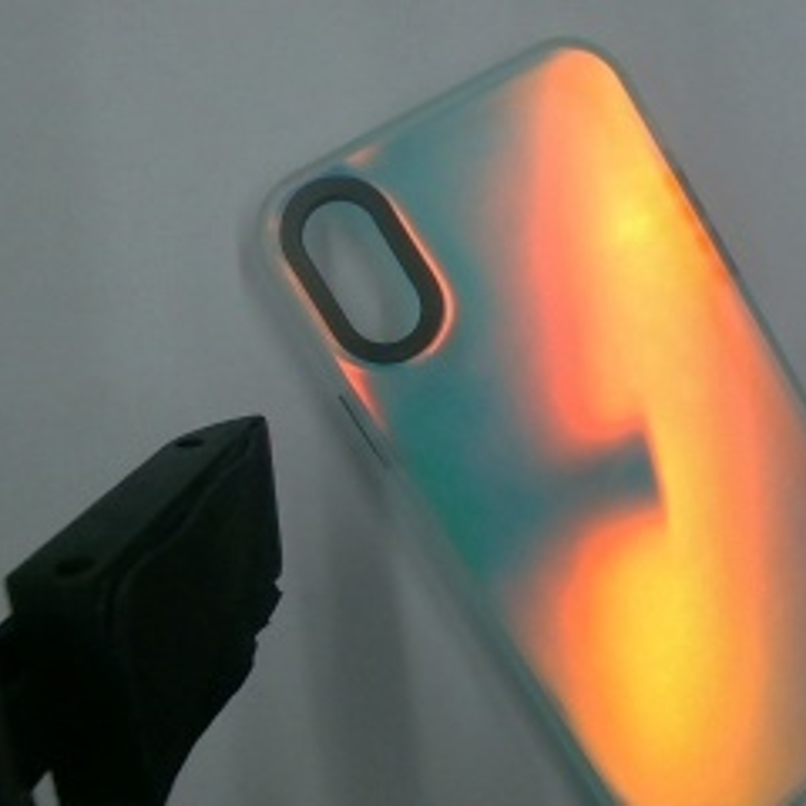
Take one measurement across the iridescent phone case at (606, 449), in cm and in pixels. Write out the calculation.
Actual size ~ 7.9 cm
Opposite edges: (433, 546), (777, 355)
Apparent size = sqrt((777 - 433)**2 + (546 - 355)**2) = 393 px
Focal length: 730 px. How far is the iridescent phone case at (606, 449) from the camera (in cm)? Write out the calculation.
Depth = focal length * actual size / apparent size = 730 * 7.9 / 393 = 14.7 cm
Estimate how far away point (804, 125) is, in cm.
15.4
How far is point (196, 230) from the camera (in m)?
0.127
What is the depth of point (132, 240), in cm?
12.5
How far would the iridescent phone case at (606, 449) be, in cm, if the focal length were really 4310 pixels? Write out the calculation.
Depth = focal length * actual size / apparent size = 4310 * 7.9 / 393 = 86.6 cm
